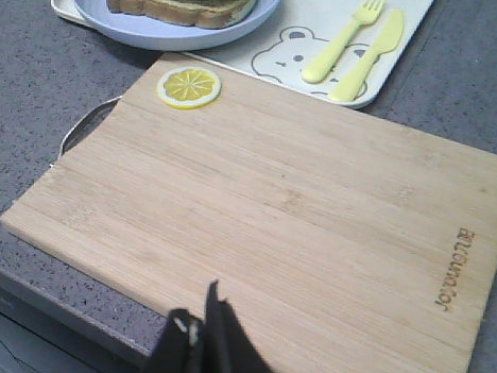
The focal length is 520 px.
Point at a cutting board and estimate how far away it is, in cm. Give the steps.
Position in the image: (347, 229)
Opposite edges: (109, 114), (481, 314)
Size in pixels = sqrt((481 - 109)**2 + (314 - 114)**2) = 422 px
Physical size ~ 32.1 cm
Distance = focal length * physical size / size in pixels = 520 * 32.1 / 422 = 39.6 cm
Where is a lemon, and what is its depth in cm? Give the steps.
Position in the image: (185, 87)
Opposite edges: (157, 87), (220, 87)
Size in pixels = 220 - 157 = 63 px
Physical size ~ 5.7 cm
Distance = focal length * physical size / size in pixels = 520 * 5.7 / 63 = 47.0 cm
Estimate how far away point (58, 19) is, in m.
0.59
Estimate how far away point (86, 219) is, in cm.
39.2
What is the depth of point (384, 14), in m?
0.56
